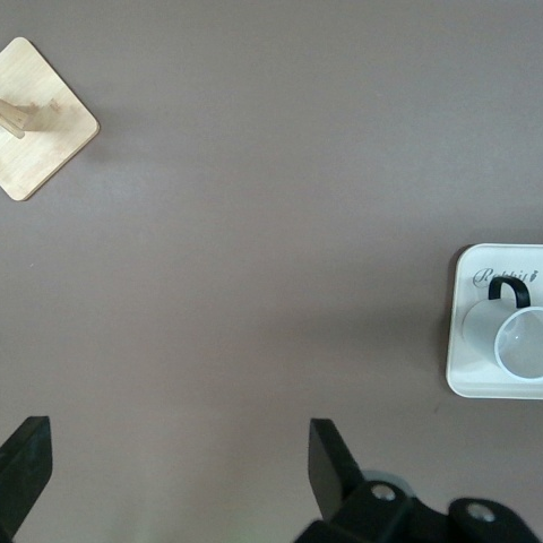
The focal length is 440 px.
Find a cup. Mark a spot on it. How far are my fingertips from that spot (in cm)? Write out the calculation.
Where the fingertips would meet: pixel (179, 442), depth: about 16.4 cm
Cup: pixel (522, 338), depth: about 59.2 cm
Ahead = object depth - fingertip depth = 59.2 - 16.4 = 42.8 cm
Right of the fingertips: about 44.0 cm
Down from the fingertips: about 2.3 cm
Total distance = sqrt(ahead^2 + right^2 + down^2) = sqrt(42.8^2 + 44.0^2 + 2.3^2) = 61.4 cm
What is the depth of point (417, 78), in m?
0.58
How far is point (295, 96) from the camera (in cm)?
58.8
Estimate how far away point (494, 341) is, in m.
0.54
